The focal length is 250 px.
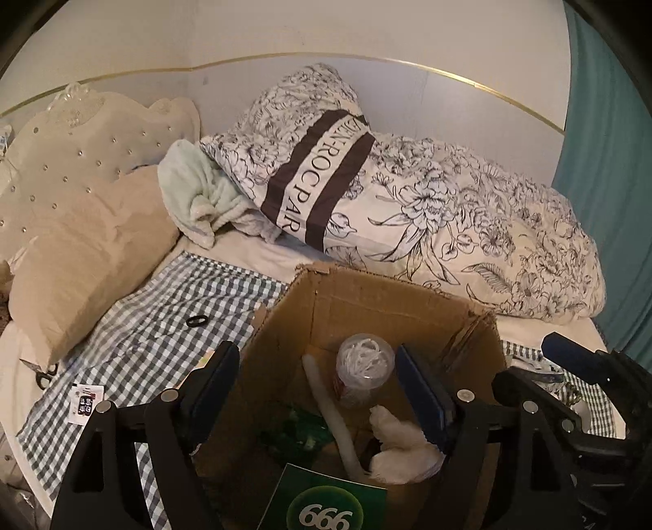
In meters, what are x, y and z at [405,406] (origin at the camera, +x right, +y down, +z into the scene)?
(0.117, 0.165, 0.284)

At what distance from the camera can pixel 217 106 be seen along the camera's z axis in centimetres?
112.2

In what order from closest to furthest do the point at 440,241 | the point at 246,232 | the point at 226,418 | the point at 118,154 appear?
the point at 226,418 < the point at 440,241 < the point at 246,232 < the point at 118,154

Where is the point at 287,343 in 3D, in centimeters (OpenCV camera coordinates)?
(-3.0, 6.6, 25.8)

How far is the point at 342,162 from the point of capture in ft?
1.352

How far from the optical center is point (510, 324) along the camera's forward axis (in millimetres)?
418

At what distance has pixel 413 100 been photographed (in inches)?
32.19

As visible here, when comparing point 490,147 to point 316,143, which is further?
point 490,147

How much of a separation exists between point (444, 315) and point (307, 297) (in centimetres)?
15.8

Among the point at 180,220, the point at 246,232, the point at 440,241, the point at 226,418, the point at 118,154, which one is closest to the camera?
the point at 226,418

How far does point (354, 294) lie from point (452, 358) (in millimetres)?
158

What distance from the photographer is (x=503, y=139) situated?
2.441 feet

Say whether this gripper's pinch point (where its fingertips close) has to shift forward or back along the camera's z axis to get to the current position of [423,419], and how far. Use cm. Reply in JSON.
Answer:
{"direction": "back", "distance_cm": 5.3}

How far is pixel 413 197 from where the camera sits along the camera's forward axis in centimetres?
41.0

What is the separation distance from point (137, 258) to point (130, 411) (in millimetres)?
441

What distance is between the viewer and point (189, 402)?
7.0 centimetres

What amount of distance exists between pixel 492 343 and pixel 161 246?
588mm

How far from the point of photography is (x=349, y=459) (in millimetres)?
221

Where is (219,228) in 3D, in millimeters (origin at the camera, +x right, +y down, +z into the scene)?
(-232, -122, 561)

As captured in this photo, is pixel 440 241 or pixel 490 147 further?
pixel 490 147

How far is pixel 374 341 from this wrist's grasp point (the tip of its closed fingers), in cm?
15.8

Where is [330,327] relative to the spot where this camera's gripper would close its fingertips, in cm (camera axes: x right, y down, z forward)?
(1.8, 2.6, 19.0)

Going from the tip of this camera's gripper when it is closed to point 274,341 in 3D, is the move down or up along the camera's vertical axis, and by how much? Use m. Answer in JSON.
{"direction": "down", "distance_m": 0.021}

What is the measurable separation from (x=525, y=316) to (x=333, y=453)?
49.4cm

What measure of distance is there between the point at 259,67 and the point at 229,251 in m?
1.100

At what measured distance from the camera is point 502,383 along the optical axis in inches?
3.42

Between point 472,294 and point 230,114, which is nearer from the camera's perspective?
point 472,294
